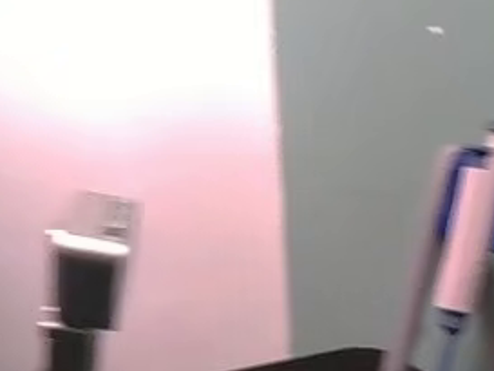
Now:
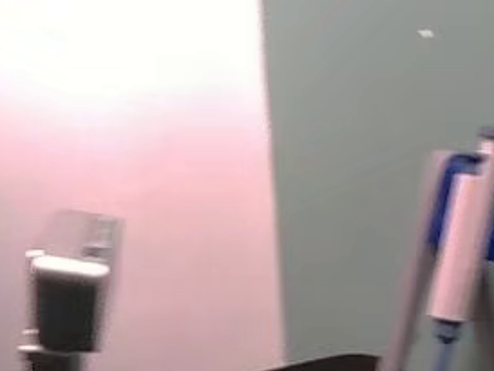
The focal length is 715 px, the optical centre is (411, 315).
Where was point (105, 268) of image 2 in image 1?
[124, 248]
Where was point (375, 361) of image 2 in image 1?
[380, 353]
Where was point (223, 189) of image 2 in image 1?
[231, 181]
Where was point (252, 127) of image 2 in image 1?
[261, 121]
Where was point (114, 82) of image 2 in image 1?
[126, 74]
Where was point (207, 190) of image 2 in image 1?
[215, 183]
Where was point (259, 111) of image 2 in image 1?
[268, 105]
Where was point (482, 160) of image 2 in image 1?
[489, 153]
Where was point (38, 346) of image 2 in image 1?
[57, 323]
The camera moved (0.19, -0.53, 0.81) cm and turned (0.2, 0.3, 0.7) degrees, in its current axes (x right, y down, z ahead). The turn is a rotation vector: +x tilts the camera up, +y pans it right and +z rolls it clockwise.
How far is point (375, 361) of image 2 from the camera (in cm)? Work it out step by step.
Match in image 1: (380, 353)
Lens distortion: small
Corrected for the turn = (380, 353) rotated by (-0.2, -0.3, -0.7) degrees = (377, 356)
Shift in y = 356 - 361 = -5 px, too small to triangulate
Depth by eye ≈ 86.4 cm
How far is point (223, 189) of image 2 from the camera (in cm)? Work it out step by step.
Match in image 1: (231, 181)
Lens distortion: small
Corrected for the turn = (231, 181) rotated by (-0.2, -0.3, -0.7) degrees = (226, 186)
Shift in x = 226 - 223 = 3 px, too small to triangulate
Depth by eye ≈ 102.0 cm
